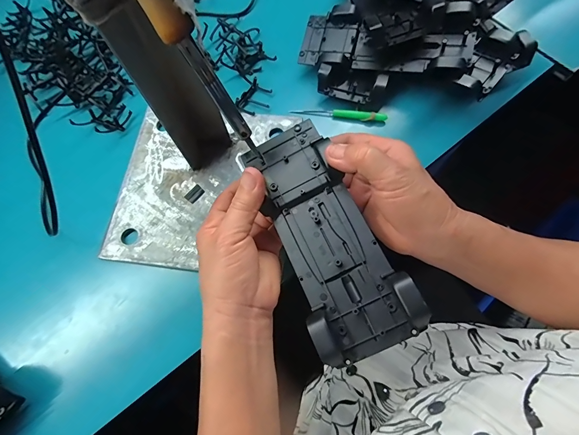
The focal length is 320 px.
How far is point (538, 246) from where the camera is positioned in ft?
0.876

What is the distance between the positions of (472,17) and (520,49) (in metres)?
0.071

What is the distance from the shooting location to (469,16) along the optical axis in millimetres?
348

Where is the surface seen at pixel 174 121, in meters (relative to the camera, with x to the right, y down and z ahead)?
(-0.112, -0.094, 0.312)

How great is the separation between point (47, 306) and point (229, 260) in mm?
238

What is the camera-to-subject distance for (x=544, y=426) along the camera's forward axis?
18.2 cm

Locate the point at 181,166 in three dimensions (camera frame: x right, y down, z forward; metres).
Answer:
(-0.126, -0.059, 0.376)

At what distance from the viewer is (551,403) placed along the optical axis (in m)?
0.184

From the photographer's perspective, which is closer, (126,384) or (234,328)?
(234,328)

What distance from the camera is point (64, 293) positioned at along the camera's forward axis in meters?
0.342

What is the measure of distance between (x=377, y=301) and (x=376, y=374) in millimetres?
152

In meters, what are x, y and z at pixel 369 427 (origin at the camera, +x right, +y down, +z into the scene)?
(0.080, 0.209, 0.320)

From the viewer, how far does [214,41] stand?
43.8 centimetres

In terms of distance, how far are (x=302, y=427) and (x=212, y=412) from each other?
9.50 inches

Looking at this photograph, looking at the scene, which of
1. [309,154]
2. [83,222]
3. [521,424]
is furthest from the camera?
[83,222]

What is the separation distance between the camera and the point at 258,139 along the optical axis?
0.381m

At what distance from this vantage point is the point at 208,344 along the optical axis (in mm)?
240

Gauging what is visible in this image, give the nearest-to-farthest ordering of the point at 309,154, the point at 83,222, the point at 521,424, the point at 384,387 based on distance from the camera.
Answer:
the point at 521,424 → the point at 309,154 → the point at 384,387 → the point at 83,222

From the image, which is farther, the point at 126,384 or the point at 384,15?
the point at 384,15

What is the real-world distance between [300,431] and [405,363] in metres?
0.180

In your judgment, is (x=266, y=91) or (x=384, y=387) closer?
(x=384, y=387)

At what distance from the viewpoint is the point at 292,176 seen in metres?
0.280

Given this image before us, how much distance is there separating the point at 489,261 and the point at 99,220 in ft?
1.329
